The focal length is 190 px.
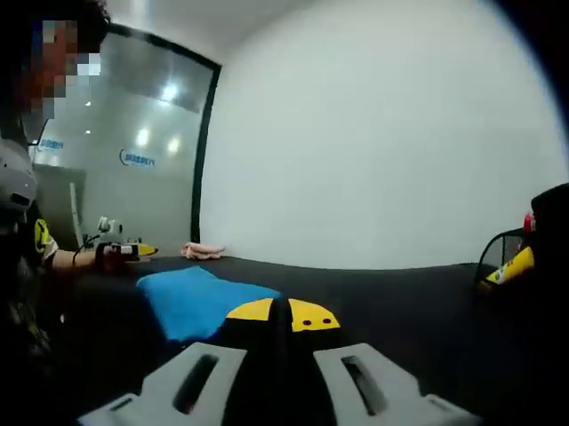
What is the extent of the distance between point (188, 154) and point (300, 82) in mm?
868

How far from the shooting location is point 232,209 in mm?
943

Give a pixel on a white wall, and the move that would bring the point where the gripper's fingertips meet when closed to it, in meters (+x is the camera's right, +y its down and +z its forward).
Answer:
(382, 142), offset (0.308, -0.280, 0.386)

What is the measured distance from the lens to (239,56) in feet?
3.634

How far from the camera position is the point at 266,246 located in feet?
2.578

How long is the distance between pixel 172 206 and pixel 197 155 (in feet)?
1.311

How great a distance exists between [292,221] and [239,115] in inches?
28.37

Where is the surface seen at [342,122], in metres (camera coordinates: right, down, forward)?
(0.216, -0.328, 0.603)

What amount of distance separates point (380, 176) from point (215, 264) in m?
0.661

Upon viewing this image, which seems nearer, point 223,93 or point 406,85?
point 406,85

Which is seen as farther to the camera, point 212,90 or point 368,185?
point 212,90

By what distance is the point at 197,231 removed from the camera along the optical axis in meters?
1.144

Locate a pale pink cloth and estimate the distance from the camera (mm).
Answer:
(203,252), 772 mm

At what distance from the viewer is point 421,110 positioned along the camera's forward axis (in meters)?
0.421

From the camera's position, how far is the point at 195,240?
113.6cm

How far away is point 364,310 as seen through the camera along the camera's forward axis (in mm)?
233

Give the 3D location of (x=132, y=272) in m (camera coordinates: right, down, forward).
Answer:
(-0.427, 0.170, 0.381)

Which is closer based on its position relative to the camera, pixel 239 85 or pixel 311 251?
pixel 311 251

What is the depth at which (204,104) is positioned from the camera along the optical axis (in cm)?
121.1
